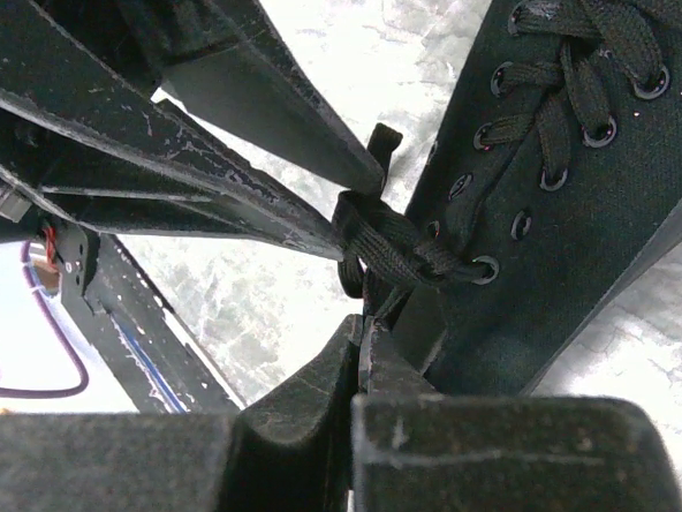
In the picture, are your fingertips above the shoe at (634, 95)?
no

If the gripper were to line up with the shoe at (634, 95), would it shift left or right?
right

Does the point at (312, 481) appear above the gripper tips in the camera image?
no

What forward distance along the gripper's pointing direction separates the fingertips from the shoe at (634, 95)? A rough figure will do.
about 0.03 meters

